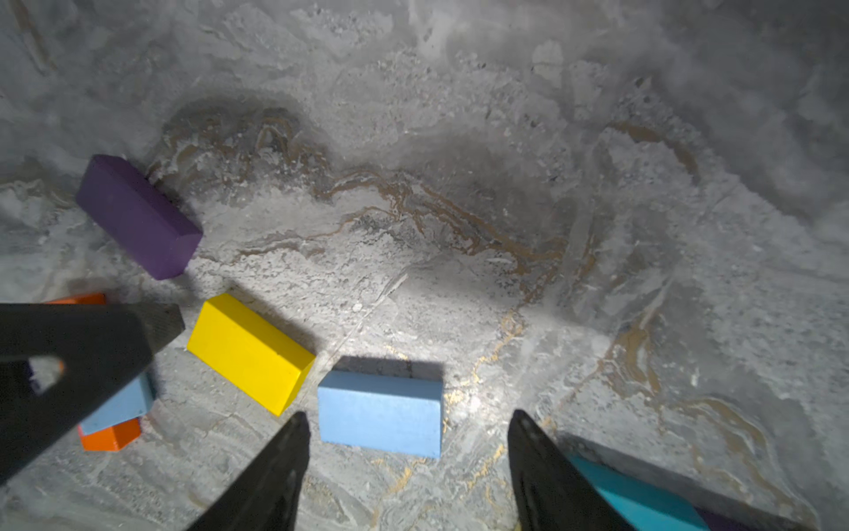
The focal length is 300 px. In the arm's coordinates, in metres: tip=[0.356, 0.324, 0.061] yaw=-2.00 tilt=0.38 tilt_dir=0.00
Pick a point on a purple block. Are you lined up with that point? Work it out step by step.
Purple block: pixel (125, 205)
Spot straight below the gripper: (432, 358)
Offset right in the picture ~ -0.152 m
Offset up in the picture ~ 0.068 m
Picture right, in the arm's axes = (cos(yaw), sin(yaw)) = (cos(-2.00), sin(-2.00)) = (-0.416, -0.909)
Picture up, in the arm's axes = (-sin(yaw), cos(yaw)) = (0.909, -0.416)
Move = offset right * picture right + offset up * picture up = -0.152 * (-0.416, -0.909) + 0.068 * (0.909, -0.416) = (0.125, 0.110) m
Target = tip + move = (0.356, 0.324) + (0.125, 0.110) = (0.481, 0.434) m
Length of the move = sqrt(0.125**2 + 0.110**2) = 0.167 m
Lined up (within 0.02 m)? 0.167 >= 0.02, so no
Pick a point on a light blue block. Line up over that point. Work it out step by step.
Light blue block: pixel (376, 412)
Spot straight below the gripper: (432, 358)
Offset right in the picture ~ -0.024 m
Offset up in the picture ~ -0.020 m
Picture right, in the arm's axes = (cos(yaw), sin(yaw)) = (cos(-2.00), sin(-2.00)) = (-0.416, -0.909)
Picture up, in the arm's axes = (-sin(yaw), cos(yaw)) = (0.909, -0.416)
Move = offset right * picture right + offset up * picture up = -0.024 * (-0.416, -0.909) + (-0.020) * (0.909, -0.416) = (-0.008, 0.030) m
Target = tip + move = (0.356, 0.324) + (-0.008, 0.030) = (0.348, 0.354) m
Length of the move = sqrt((-0.008)**2 + 0.030**2) = 0.031 m
Lined up to begin with (within 0.02 m)? 0.031 >= 0.02, so no
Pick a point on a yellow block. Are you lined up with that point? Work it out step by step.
Yellow block: pixel (234, 340)
Spot straight below the gripper: (432, 358)
Offset right in the picture ~ -0.096 m
Offset up in the picture ~ 0.008 m
Picture right, in the arm's axes = (cos(yaw), sin(yaw)) = (cos(-2.00), sin(-2.00)) = (-0.416, -0.909)
Picture up, in the arm's axes = (-sin(yaw), cos(yaw)) = (0.909, -0.416)
Move = offset right * picture right + offset up * picture up = -0.096 * (-0.416, -0.909) + 0.008 * (0.909, -0.416) = (0.047, 0.084) m
Target = tip + move = (0.356, 0.324) + (0.047, 0.084) = (0.403, 0.408) m
Length of the move = sqrt(0.047**2 + 0.084**2) = 0.096 m
Lined up (within 0.02 m)? 0.096 >= 0.02, so no
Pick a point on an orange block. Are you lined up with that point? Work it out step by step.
Orange block: pixel (110, 439)
Spot straight below the gripper: (432, 358)
Offset right in the picture ~ -0.190 m
Offset up in the picture ~ -0.059 m
Picture right, in the arm's axes = (cos(yaw), sin(yaw)) = (cos(-2.00), sin(-2.00)) = (-0.416, -0.909)
Picture up, in the arm's axes = (-sin(yaw), cos(yaw)) = (0.909, -0.416)
Move = offset right * picture right + offset up * picture up = -0.190 * (-0.416, -0.909) + (-0.059) * (0.909, -0.416) = (0.025, 0.197) m
Target = tip + move = (0.356, 0.324) + (0.025, 0.197) = (0.381, 0.521) m
Length of the move = sqrt(0.025**2 + 0.197**2) = 0.199 m
Lined up (within 0.02 m)? 0.199 >= 0.02, so no
